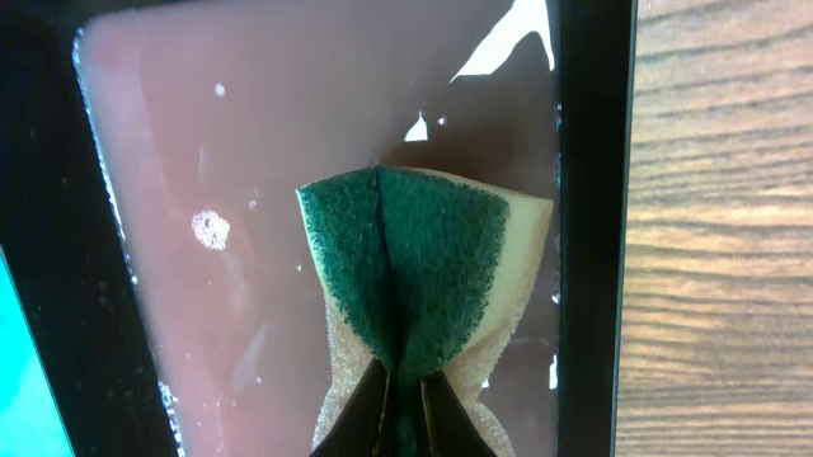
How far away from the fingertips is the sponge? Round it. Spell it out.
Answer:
three centimetres
